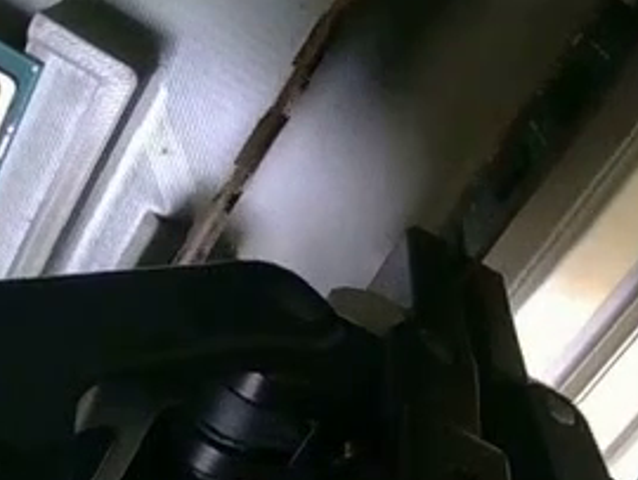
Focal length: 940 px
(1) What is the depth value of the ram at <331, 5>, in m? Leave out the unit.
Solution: 0.150
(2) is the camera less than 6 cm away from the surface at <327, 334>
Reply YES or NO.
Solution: NO.
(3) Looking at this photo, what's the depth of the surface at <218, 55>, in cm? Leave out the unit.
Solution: 15.5
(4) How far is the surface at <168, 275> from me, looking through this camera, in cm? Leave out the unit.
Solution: 10.4
